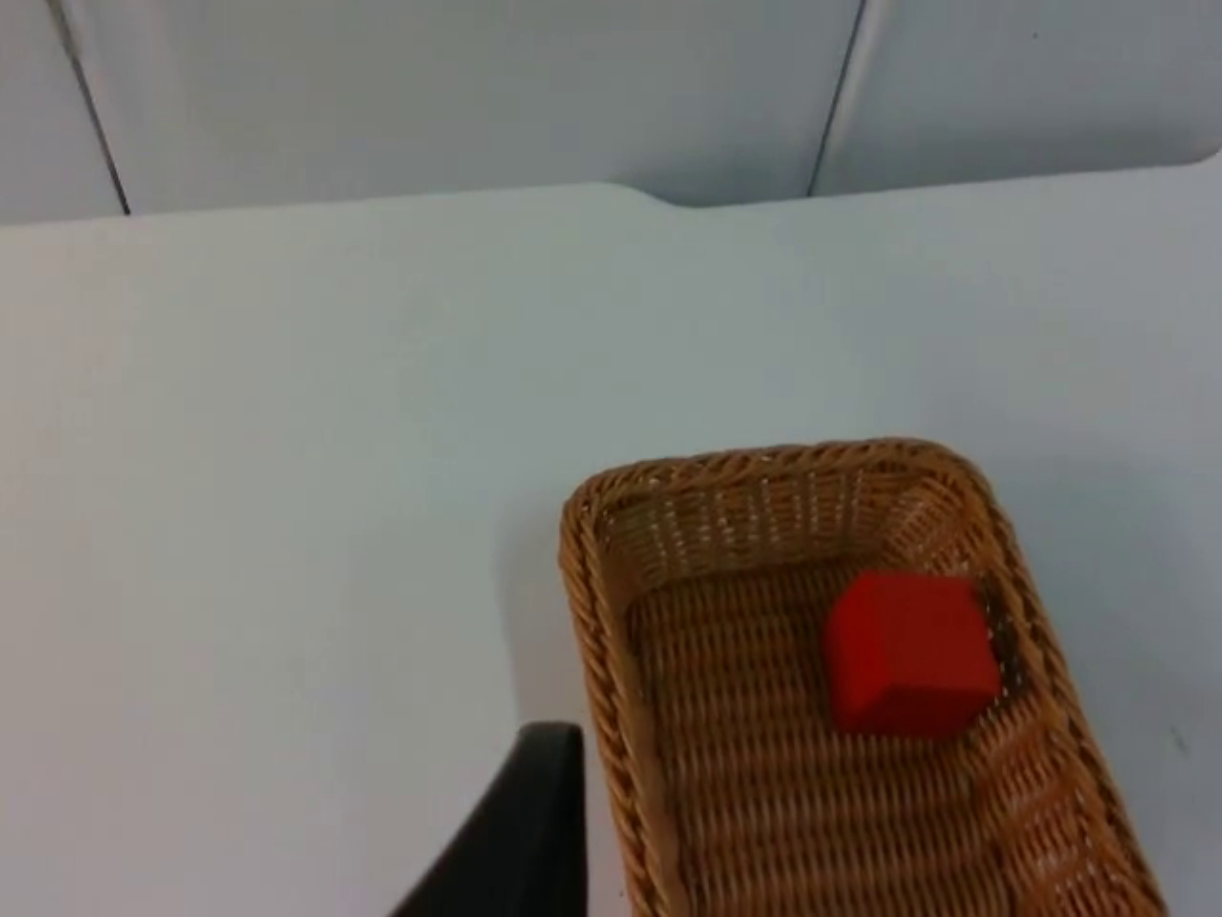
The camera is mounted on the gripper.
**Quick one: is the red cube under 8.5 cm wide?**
Yes

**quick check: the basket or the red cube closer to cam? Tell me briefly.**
The red cube is closest.

